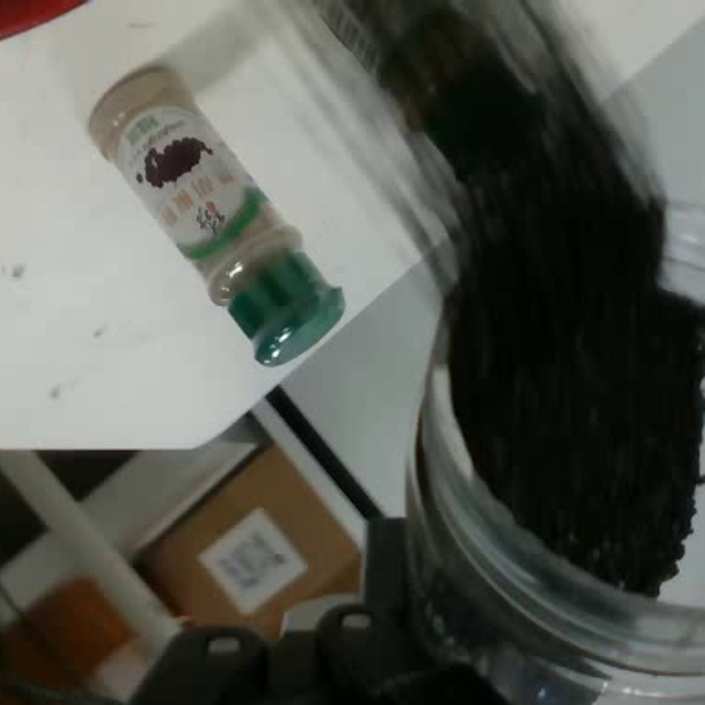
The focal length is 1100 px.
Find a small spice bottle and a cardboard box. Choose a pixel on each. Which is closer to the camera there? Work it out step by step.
Small spice bottle: at (150, 128), depth ≈ 36.8 cm
Cardboard box: at (263, 547), depth ≈ 135.1 cm
Depths: 36.8 < 135.1
Closer: small spice bottle
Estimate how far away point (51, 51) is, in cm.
33.4
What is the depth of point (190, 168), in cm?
36.7
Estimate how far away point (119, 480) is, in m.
1.236
